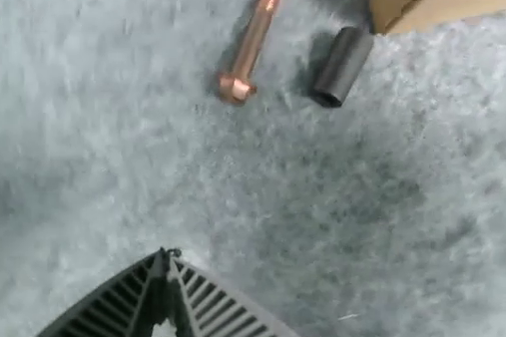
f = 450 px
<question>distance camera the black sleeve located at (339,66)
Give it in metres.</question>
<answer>0.205 metres</answer>
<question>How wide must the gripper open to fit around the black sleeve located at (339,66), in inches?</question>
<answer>0.6 inches</answer>
